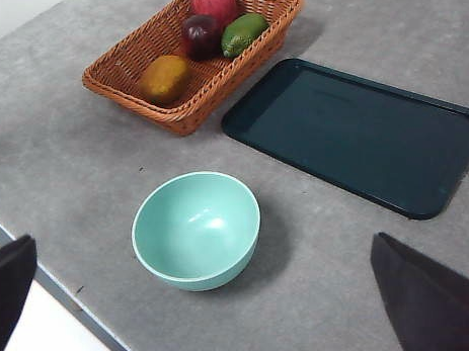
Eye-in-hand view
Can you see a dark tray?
yes
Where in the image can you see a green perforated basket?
I don't see any green perforated basket in this image.
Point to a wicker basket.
column 119, row 69
